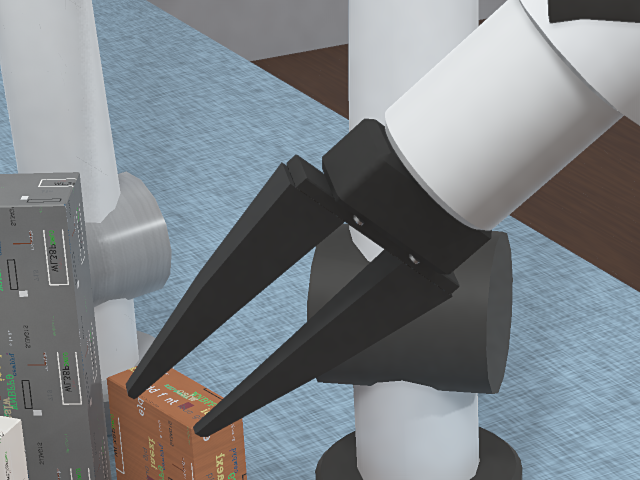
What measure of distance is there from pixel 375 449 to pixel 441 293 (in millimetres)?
541

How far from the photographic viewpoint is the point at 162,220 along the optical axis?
5.065 ft

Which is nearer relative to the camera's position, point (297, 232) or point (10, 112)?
point (297, 232)

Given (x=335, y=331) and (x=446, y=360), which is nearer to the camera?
(x=335, y=331)

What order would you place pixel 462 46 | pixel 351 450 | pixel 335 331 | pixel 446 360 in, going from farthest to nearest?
pixel 351 450 → pixel 446 360 → pixel 335 331 → pixel 462 46

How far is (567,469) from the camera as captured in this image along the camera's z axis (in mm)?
1482

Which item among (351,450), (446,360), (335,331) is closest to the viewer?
(335,331)

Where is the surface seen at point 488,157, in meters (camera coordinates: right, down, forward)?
(0.063, -0.031, 0.794)

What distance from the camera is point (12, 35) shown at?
1475mm

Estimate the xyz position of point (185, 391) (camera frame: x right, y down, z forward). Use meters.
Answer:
(-0.080, 0.090, 1.265)

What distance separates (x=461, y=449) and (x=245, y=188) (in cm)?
63.7

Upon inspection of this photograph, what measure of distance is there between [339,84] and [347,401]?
2.995m

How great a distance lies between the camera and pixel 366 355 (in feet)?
4.417

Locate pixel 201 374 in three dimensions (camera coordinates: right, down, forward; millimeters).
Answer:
(-91, 103, 1642)

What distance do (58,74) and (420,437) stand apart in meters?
0.361

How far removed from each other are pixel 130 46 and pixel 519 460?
1.068 m

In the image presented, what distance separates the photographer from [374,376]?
136.0 centimetres

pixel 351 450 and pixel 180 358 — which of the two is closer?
pixel 180 358

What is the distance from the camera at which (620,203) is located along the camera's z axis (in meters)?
3.888

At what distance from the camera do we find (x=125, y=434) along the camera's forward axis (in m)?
1.289

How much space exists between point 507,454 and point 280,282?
1.316 feet

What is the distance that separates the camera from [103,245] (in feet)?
4.978

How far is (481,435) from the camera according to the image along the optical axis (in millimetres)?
1461
